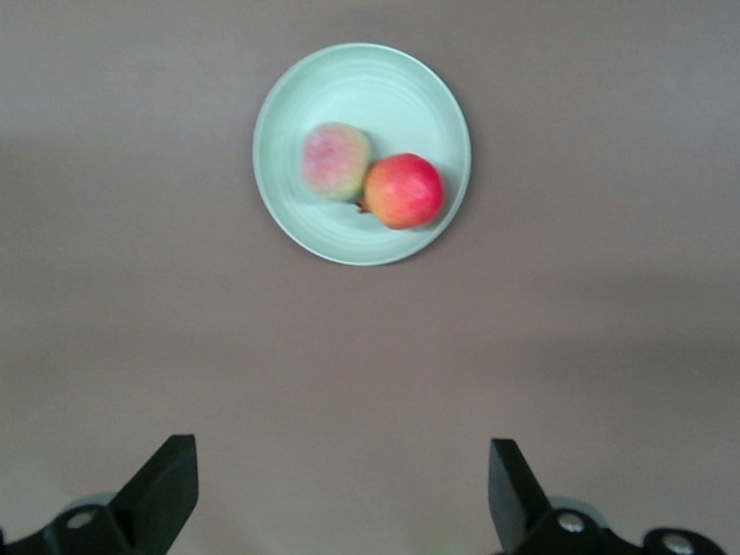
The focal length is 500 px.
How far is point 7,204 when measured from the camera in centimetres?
61.7

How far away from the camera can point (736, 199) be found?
1.607 feet

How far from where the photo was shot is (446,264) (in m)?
0.550

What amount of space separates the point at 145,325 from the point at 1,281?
0.201 meters

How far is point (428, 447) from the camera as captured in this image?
60.0 centimetres

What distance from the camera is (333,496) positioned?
63.5cm

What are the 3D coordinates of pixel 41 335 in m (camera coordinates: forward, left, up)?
(0.653, 0.427, -0.076)

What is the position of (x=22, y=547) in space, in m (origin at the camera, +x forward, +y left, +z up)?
(0.107, 0.073, -0.057)

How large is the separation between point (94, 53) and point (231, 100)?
0.168m

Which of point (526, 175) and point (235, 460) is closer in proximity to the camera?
point (526, 175)

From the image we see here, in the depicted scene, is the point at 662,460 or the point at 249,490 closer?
the point at 662,460

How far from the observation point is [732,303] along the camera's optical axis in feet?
1.677

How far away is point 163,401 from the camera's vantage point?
0.646 meters

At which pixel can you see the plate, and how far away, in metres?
(352, 81), 0.518 metres

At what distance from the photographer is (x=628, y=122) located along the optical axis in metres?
0.490

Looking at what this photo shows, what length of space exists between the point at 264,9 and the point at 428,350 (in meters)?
0.413

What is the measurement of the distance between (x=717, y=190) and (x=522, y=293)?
0.721ft

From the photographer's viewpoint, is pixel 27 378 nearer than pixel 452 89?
No
